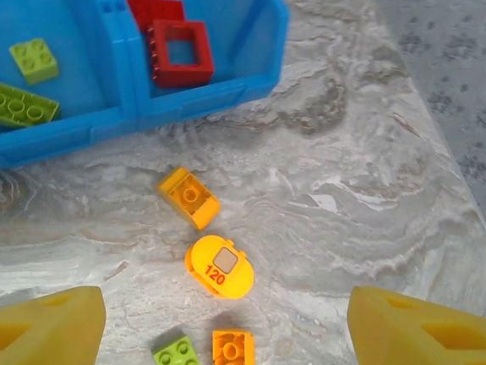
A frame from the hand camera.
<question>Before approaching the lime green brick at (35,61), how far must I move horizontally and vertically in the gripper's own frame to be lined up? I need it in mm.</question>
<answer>Left 180 mm and up 39 mm.</answer>
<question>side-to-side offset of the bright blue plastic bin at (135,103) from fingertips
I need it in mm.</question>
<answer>Left 76 mm.</answer>
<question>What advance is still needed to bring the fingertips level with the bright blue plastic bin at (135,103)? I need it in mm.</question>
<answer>Approximately 212 mm.</answer>
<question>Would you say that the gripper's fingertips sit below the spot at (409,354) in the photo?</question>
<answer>No.</answer>
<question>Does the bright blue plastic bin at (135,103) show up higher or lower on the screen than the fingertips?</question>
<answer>Higher.</answer>
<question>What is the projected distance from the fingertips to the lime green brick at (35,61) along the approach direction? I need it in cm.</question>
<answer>Approximately 25.8 cm.</answer>
